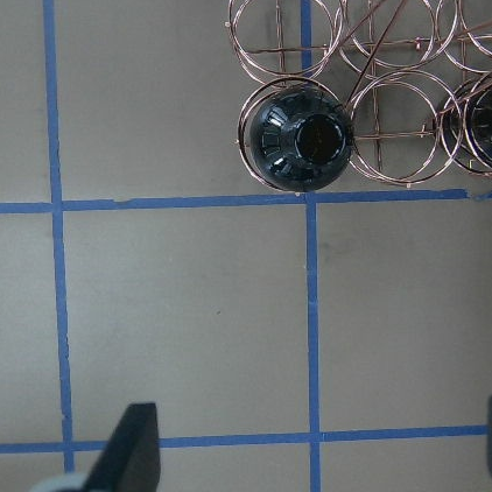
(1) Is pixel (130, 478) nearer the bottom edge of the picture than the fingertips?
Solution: Yes
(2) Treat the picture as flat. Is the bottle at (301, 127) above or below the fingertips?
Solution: Above
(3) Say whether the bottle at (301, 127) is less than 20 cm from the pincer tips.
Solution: Yes
